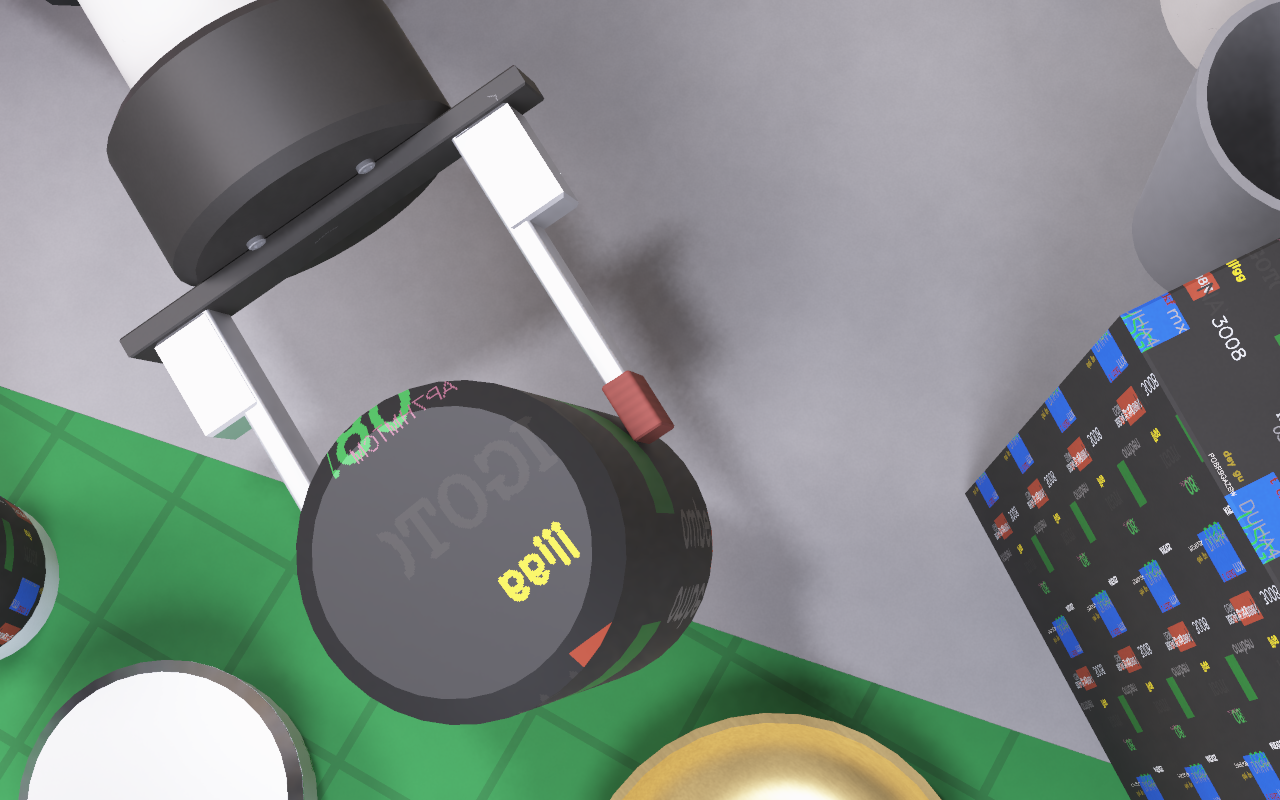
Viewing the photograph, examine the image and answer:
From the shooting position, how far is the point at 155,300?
641 mm

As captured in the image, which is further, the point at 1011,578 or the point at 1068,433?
the point at 1011,578

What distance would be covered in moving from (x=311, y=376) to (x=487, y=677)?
251 mm

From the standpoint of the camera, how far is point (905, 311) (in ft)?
2.10

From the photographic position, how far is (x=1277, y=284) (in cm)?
42.8

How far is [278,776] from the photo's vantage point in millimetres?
571

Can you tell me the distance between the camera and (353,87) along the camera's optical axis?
1.512 ft

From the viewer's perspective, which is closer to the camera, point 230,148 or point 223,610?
point 230,148

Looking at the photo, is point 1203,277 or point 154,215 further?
point 154,215

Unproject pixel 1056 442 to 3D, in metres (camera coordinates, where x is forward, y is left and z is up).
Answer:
(0.511, -0.111, -0.011)

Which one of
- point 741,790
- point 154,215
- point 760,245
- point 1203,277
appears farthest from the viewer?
point 760,245

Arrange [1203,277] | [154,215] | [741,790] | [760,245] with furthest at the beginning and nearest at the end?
[760,245] > [741,790] > [154,215] > [1203,277]

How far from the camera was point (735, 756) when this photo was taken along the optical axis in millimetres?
594

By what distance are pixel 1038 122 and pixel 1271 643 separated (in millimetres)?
273

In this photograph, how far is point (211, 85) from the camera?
1.496 feet

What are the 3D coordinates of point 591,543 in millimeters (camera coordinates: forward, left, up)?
(402, 10, -30)

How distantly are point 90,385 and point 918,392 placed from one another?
0.27 meters

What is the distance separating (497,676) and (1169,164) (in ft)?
0.95

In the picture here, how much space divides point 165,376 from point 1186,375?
1.144 ft

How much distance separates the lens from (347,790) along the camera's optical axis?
23.79 inches

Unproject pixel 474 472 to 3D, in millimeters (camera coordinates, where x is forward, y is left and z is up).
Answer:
(409, 35, -15)

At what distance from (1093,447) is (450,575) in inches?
6.86

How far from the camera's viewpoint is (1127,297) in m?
0.64
